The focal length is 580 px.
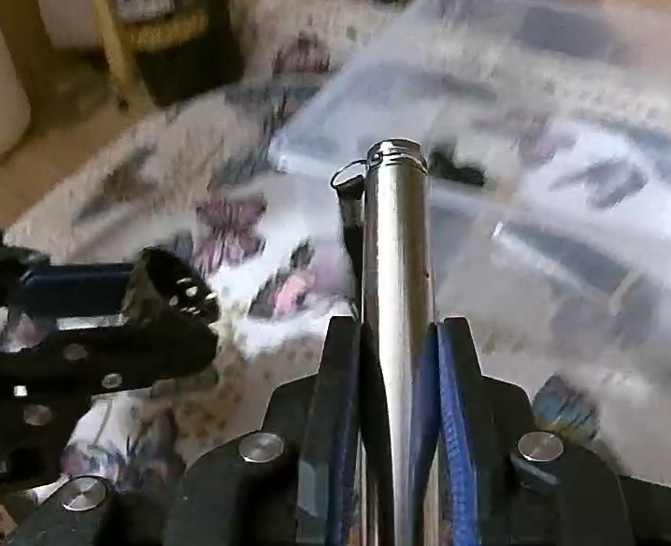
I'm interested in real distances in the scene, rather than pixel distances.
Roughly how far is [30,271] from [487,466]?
0.152 metres

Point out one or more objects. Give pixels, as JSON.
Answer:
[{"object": "clear plastic box", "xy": [594, 177]}]

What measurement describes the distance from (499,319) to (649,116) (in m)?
0.175

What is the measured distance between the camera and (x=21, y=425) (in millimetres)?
109

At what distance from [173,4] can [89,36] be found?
15.6 cm

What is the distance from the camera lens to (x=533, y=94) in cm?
31.2

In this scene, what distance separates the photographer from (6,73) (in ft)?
1.172

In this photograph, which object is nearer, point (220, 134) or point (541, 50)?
point (541, 50)

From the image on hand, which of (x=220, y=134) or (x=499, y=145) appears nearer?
(x=499, y=145)

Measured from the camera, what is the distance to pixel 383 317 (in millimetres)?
119

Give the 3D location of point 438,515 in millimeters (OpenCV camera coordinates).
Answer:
(19, 47, 103)

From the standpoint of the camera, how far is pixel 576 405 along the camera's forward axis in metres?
0.190

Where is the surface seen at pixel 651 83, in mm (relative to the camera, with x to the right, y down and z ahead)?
(174, -101, 272)

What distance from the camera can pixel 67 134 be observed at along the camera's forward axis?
38.3 cm

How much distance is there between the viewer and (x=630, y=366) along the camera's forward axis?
0.619 feet

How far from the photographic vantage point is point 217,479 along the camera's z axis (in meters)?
0.075

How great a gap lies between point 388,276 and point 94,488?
0.243ft

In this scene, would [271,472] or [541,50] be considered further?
[541,50]
